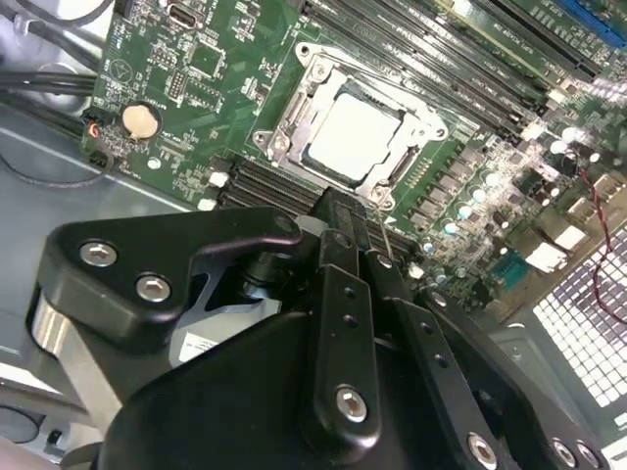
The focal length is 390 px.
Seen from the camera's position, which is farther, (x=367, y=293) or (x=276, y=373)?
(x=367, y=293)

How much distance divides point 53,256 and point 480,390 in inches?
3.99

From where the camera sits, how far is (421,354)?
0.085 m

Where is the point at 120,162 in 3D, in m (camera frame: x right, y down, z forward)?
(-0.121, -0.045, 0.245)

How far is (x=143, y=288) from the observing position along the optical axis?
7.1cm

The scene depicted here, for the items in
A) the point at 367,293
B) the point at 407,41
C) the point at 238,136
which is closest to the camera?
the point at 367,293

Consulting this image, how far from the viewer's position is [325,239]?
0.121 metres

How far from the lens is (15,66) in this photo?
0.231 meters

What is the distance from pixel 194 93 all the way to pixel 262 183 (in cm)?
6.7

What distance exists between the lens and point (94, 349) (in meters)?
0.067

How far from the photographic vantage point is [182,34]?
20.8 cm

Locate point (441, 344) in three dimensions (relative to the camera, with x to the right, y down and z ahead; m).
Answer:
(0.031, 0.027, 0.092)

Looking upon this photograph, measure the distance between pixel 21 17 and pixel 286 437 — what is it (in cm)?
26.5

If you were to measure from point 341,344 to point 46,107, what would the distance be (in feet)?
0.856

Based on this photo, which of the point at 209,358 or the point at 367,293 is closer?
the point at 209,358

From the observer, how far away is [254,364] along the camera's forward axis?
72mm

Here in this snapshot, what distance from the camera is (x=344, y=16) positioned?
7.97 inches

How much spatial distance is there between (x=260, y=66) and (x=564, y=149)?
0.642 ft

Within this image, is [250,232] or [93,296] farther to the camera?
[250,232]

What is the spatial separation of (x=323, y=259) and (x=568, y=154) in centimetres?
21.7

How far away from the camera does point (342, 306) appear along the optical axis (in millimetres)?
88

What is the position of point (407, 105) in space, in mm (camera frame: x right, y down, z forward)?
(56, -75, 228)

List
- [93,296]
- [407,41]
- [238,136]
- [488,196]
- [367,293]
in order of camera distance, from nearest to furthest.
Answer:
1. [93,296]
2. [367,293]
3. [407,41]
4. [238,136]
5. [488,196]
